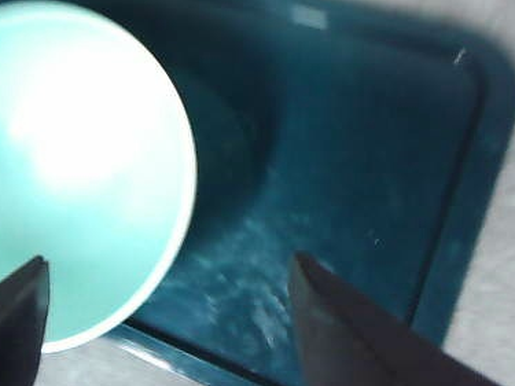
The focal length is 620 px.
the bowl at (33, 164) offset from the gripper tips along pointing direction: 14.3 centimeters.
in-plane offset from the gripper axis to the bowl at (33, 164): Left: 5.9 centimeters, down: 4.1 centimeters.
